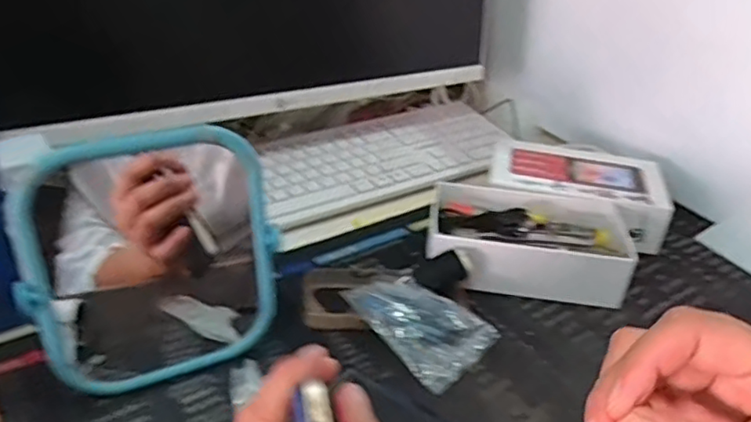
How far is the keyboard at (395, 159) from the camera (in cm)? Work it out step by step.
Endpoints: (265, 191), (505, 131)
Physical span ≈ 28.7 cm
Span in pixels = √((505 - 265)² + (191 - 131)²) = 247 px
Focal length ≈ 610 px
Depth = focal length × physical span / span in pixels = 610 × 28.7 / 247 = 70.9 cm
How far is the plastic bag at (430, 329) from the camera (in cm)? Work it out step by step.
Endpoints: (345, 290), (442, 394)
Physical span ≈ 11.0 cm
Span in pixels = √((442 - 345)² + (394 - 290)²) = 142 px
Depth = focal length × physical span / span in pixels = 610 × 11.0 / 142 = 47.3 cm
